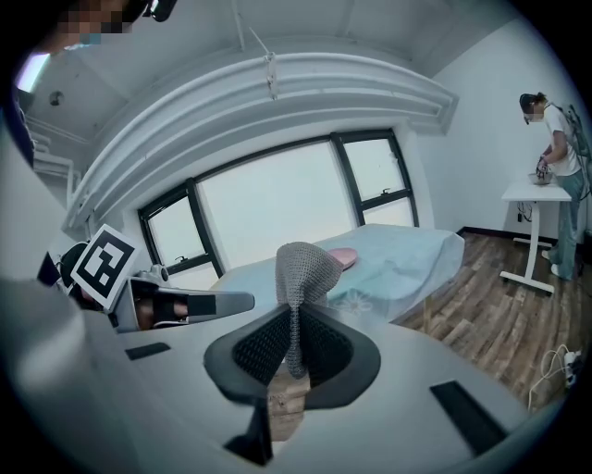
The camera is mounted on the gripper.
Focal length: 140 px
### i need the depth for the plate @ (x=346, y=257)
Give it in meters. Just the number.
0.642

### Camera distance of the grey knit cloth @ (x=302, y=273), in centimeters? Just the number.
11.0

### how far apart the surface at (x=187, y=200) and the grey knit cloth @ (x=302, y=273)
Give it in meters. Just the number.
1.802

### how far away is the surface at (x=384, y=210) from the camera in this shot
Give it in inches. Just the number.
61.7

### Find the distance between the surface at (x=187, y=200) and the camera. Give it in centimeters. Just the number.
134.0

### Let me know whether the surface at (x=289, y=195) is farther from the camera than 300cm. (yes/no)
No.

